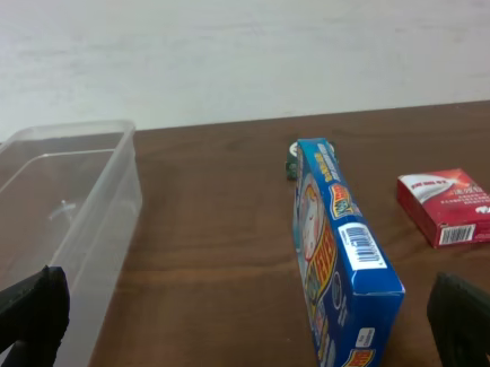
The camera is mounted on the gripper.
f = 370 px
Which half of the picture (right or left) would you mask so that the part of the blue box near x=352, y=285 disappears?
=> Right.
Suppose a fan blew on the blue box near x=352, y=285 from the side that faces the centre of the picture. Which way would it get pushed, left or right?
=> Right.
